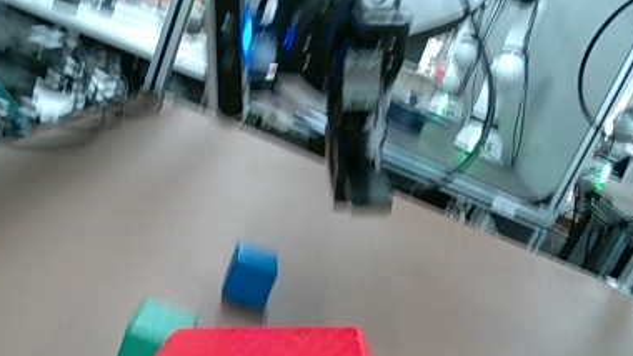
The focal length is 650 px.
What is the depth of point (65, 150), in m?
0.963
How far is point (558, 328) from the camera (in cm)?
107.9
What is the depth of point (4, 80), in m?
1.019
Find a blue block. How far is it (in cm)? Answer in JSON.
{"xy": [252, 271], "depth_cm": 71.9}
